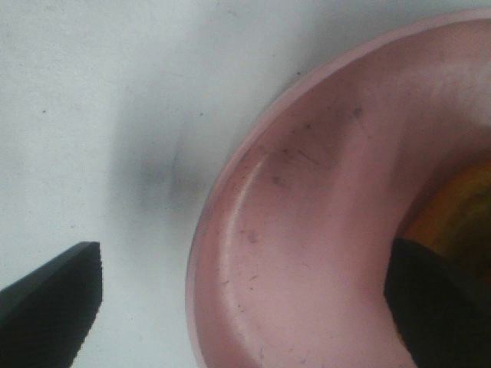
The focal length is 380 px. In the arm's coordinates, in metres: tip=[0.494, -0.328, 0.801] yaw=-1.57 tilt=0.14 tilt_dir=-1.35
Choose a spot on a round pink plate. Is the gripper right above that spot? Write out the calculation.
Round pink plate: at (307, 231)
Going straight down, the gripper lands at: (235, 227)
Offset right in the picture ≈ 0.028 m
Offset up in the picture ≈ -0.003 m
Picture right, in the arm's axes = (cos(yaw), sin(yaw)) = (cos(-1.57), sin(-1.57)) = (0.001, -1.000)
Picture up, in the arm's axes = (-sin(yaw), cos(yaw)) = (1.000, 0.001)
Move = offset right × picture right + offset up × picture up = 0.028 × (0.001, -1.000) + (-0.003) × (1.000, 0.001) = (-0.003, -0.028) m
Target = tip + move = (0.494, -0.328) + (-0.003, -0.028) = (0.491, -0.356) m
Distance to move = √((-0.003)² + (-0.028)²) = 0.028 m
Lined up (within 0.02 m)? 0.028 ≥ 0.02, so no
